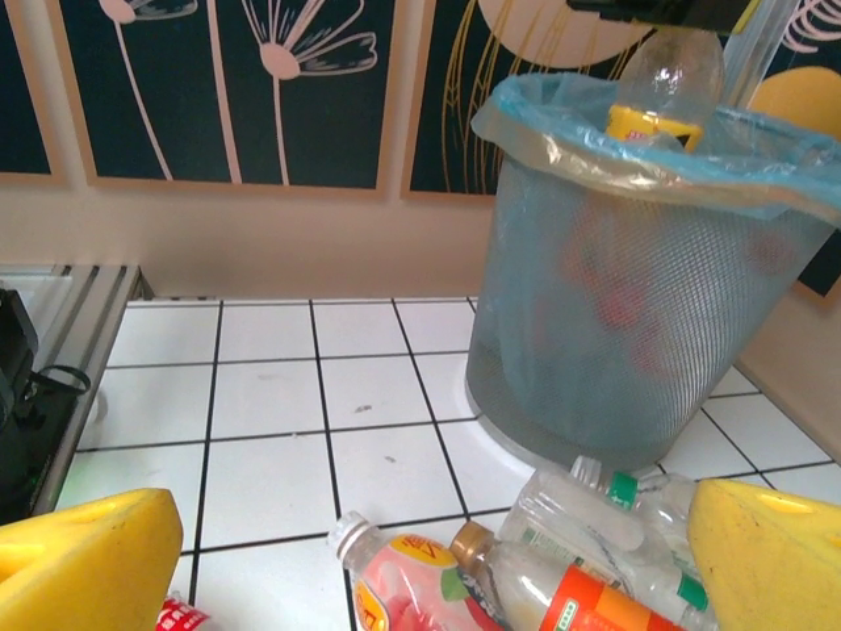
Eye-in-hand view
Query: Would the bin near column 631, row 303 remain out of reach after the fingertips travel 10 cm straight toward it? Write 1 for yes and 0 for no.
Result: 1
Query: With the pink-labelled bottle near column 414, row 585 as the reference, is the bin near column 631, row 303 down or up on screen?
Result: up
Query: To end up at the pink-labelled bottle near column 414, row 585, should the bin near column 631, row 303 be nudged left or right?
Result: left
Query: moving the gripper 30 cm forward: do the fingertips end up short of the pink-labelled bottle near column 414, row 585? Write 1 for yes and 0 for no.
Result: 0
